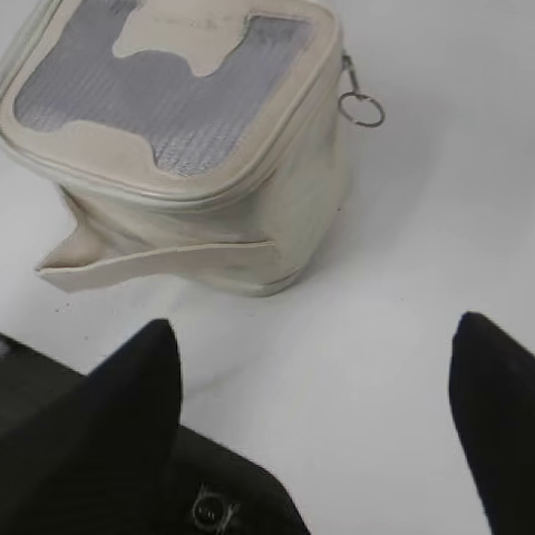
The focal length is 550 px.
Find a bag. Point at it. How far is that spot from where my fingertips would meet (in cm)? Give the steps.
Where the fingertips would meet: pixel (317, 361), depth ≈ 12.1 cm
Bag: pixel (243, 213), depth ≈ 26.3 cm
Forward = object depth − fingertip depth = 26.3 − 12.1 = 14.2 cm
Right of the fingertips ≈ -3.7 cm
Down from the fingertips ≈ -4.2 cm
Total distance = √(forward² + right² + down²) = √(14.2² + (-3.7)² + (-4.2)²) = 15.3 cm
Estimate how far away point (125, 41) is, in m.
0.297
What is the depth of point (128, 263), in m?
0.295
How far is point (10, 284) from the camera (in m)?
0.391
